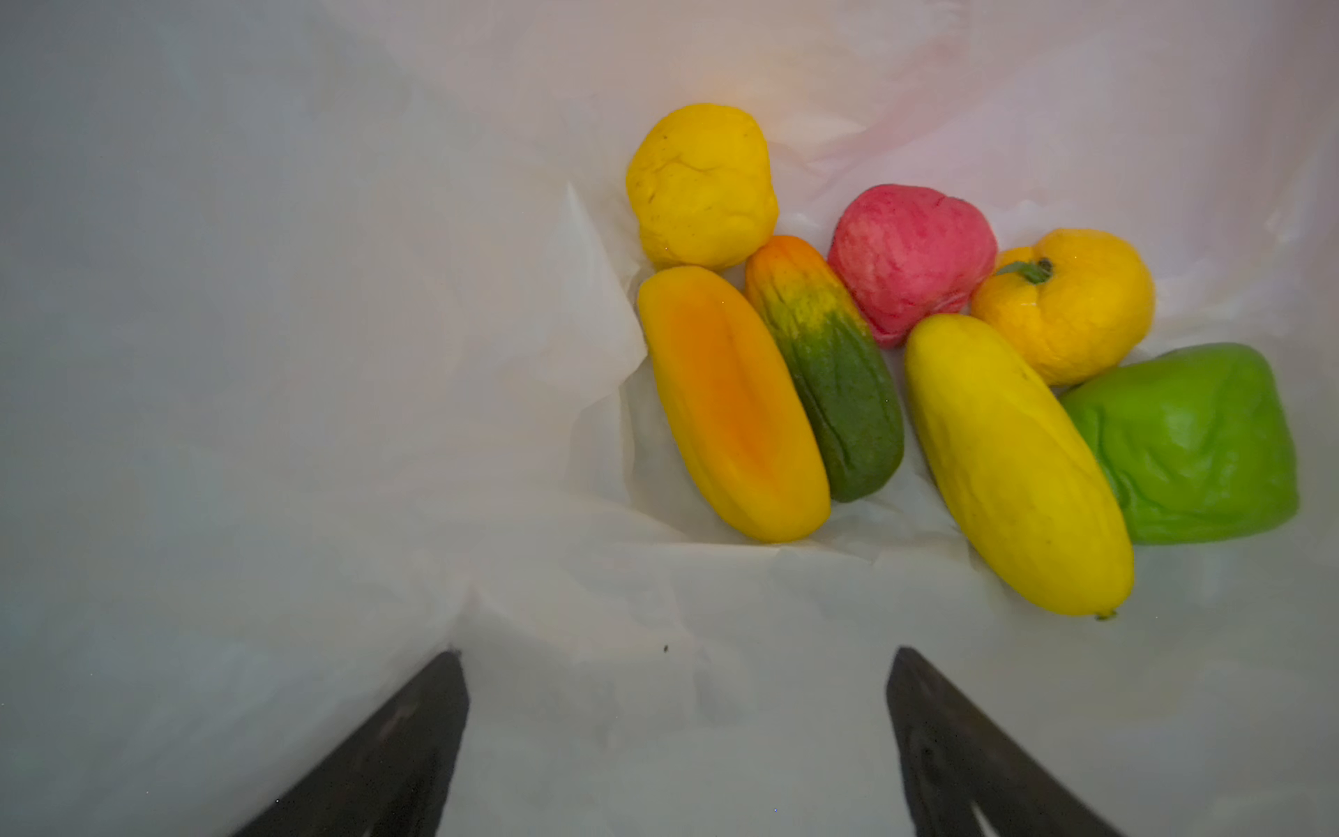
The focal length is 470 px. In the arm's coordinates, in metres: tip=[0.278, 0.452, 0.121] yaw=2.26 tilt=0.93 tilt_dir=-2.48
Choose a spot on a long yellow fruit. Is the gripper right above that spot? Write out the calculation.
Long yellow fruit: at (741, 428)
Where the gripper would land: (659, 665)
Error right in the image ≈ 0.032 m
Error up in the image ≈ 0.080 m
Image right, in the arm's axes = (cos(yaw), sin(yaw)) = (cos(2.26), sin(2.26)) = (-0.636, 0.772)
Image up, in the arm's axes = (-sin(yaw), cos(yaw)) = (-0.772, -0.636)
Move = error right * image right + error up * image up = 0.032 * (-0.636, 0.772) + 0.080 * (-0.772, -0.636) = (-0.082, -0.026) m
New position = tip + move = (0.278, 0.452) + (-0.082, -0.026) = (0.196, 0.426) m
Distance to move = sqrt((-0.082)^2 + (-0.026)^2) = 0.086 m
Lined up (within 0.02 m)? 0.086 >= 0.02, so no
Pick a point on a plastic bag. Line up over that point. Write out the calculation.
Plastic bag: at (341, 460)
Where the gripper would land: (659, 665)
Error right in the image ≈ -0.148 m
Error up in the image ≈ 0.079 m
Image right, in the arm's axes = (cos(yaw), sin(yaw)) = (cos(2.26), sin(2.26)) = (-0.636, 0.772)
Image up, in the arm's axes = (-sin(yaw), cos(yaw)) = (-0.772, -0.636)
Move = error right * image right + error up * image up = -0.148 * (-0.636, 0.772) + 0.079 * (-0.772, -0.636) = (0.033, -0.165) m
New position = tip + move = (0.278, 0.452) + (0.033, -0.165) = (0.311, 0.287) m
Distance to move = sqrt(0.033^2 + (-0.165)^2) = 0.168 m
Lined up to begin with (within 0.02 m)? 0.168 >= 0.02, so no
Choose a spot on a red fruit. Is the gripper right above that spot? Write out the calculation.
Red fruit: at (913, 251)
Where the gripper would land: (659, 665)
Error right in the image ≈ 0.107 m
Error up in the image ≈ 0.149 m
Image right, in the arm's axes = (cos(yaw), sin(yaw)) = (cos(2.26), sin(2.26)) = (-0.636, 0.772)
Image up, in the arm's axes = (-sin(yaw), cos(yaw)) = (-0.772, -0.636)
Move = error right * image right + error up * image up = 0.107 * (-0.636, 0.772) + 0.149 * (-0.772, -0.636) = (-0.183, -0.012) m
New position = tip + move = (0.278, 0.452) + (-0.183, -0.012) = (0.095, 0.440) m
Distance to move = sqrt((-0.183)^2 + (-0.012)^2) = 0.183 m
Lined up (within 0.02 m)? 0.183 >= 0.02, so no
